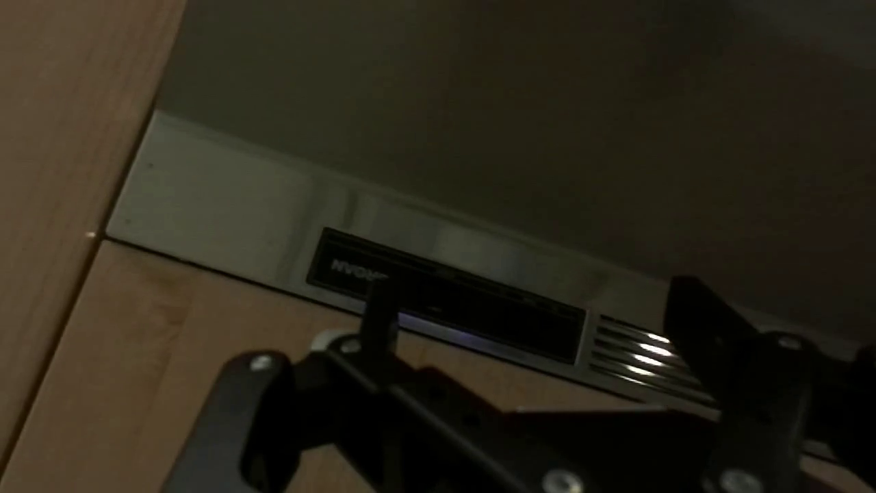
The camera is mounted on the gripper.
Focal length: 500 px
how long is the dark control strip 150 millimeters
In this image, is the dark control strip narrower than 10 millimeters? nope
